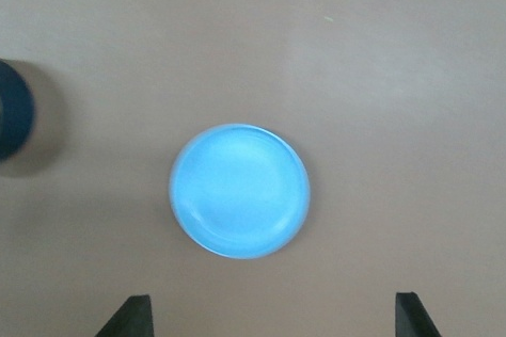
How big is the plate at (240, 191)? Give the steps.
Real span ≈ 20.3 cm
Edges: (190, 142), (289, 240)
Apparent span = sqrt((289 - 190)^2 + (240 - 142)^2) = 139 px
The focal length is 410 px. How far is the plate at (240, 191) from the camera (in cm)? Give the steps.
Distance = focal length * real span / apparent span = 410 * 20.3 / 139 = 59.9 cm
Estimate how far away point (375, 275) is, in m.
0.638
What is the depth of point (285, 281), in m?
0.639
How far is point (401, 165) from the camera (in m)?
0.619
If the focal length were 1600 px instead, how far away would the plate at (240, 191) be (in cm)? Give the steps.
Distance = focal length * real span / apparent span = 1600 * 20.3 / 139 = 233.7 cm
